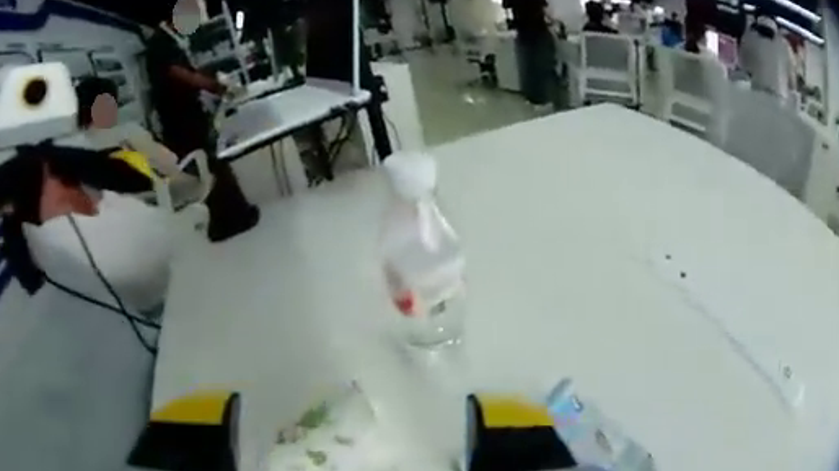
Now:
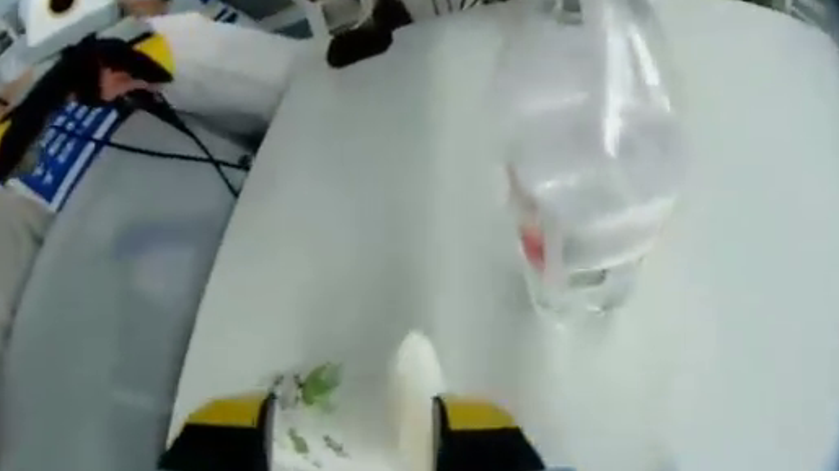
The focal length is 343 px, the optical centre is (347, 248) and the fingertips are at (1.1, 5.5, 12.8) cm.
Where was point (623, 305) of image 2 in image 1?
[464, 335]
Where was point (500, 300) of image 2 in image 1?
[382, 350]
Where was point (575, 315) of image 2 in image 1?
[439, 345]
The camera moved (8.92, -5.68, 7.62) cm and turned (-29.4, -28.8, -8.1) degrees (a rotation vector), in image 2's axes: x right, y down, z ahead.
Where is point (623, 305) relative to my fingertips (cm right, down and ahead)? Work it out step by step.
In image 1: (464, 335)
Lens distortion: large, but it has little effect on this depth
Corrected for the turn = (464, 335) rotated by (29.4, 28.8, 8.1) degrees = (715, 188)
Shift in y = 188 - 305 = -117 px
Pixels from centre = 188 - 248 = -60 px
Depth = (focal length × move down - pixels from centre × move ahead) / shift = (343 × (-5.68) - (-60) × 7.62) / (-117) = (-1948.24 - (-457.2)) / (-117) = -1491.04 / (-117) = 12.7 cm
Right of the camera ≈ 13.6 cm
Down from the camera ≈ 2.8 cm
Offset = (right, down, depth) - fingertips = (13.6, 2.8, 12.7) - (1.1, 5.5, 12.8) = (12.5, -2.7, -0.1) cm
Between the fingers? no
